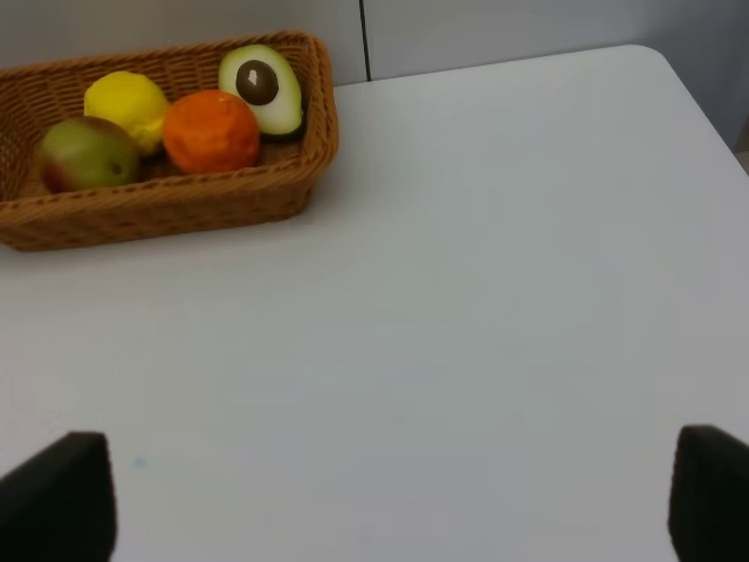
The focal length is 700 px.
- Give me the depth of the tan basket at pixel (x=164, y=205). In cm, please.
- 49.6 centimeters.
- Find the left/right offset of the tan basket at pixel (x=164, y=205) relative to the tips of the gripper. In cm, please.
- 14.9 centimeters to the left.
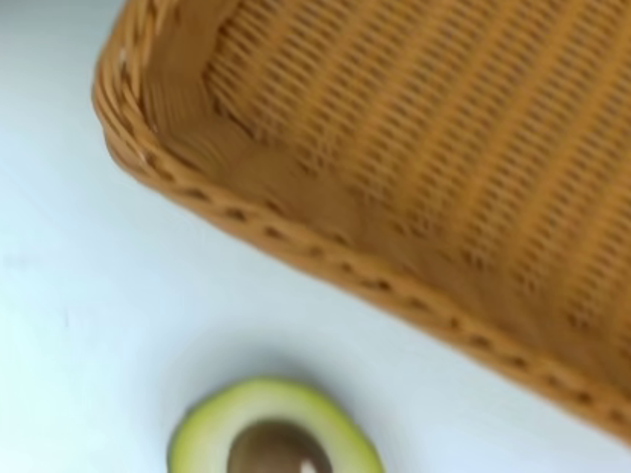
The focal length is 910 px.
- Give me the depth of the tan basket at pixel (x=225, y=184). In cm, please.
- 28.3 centimeters.
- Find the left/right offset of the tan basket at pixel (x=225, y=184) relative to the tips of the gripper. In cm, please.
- 1.3 centimeters to the left.
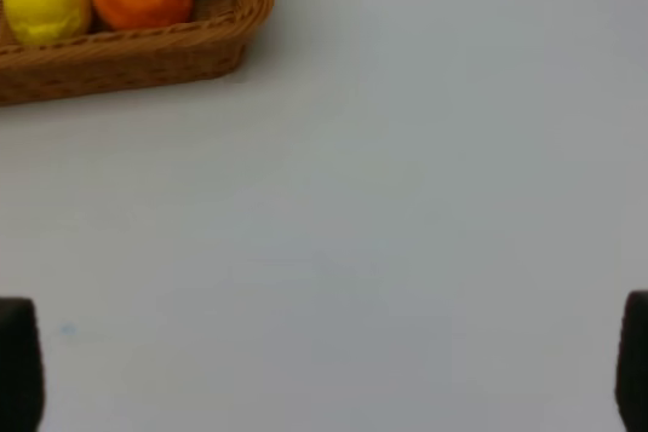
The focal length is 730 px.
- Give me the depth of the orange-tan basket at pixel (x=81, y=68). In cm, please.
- 51.1 centimeters.
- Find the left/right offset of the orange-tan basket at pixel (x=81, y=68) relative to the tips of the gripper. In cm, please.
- 16.2 centimeters to the left.
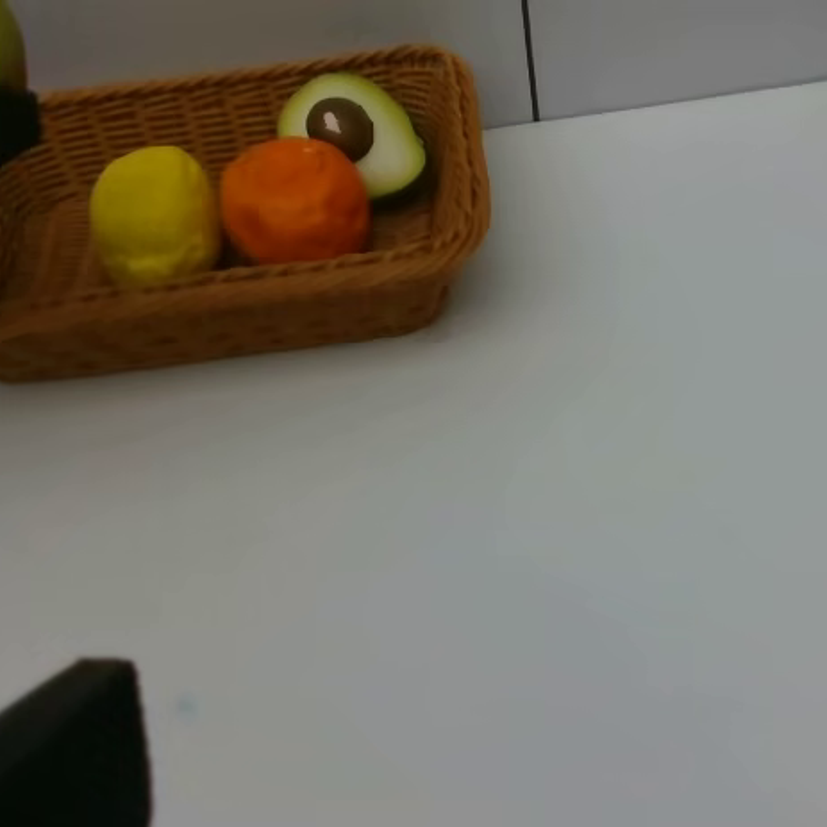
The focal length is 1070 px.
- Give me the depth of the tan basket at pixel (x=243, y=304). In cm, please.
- 48.8 centimeters.
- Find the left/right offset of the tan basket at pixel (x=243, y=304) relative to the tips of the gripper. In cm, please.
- 13.8 centimeters to the left.
